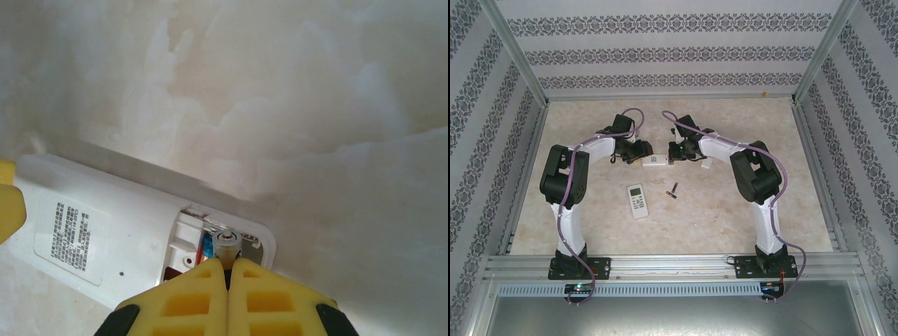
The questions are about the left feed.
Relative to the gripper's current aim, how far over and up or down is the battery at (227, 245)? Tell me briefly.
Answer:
0 mm to the right and 13 mm up, then it's aligned.
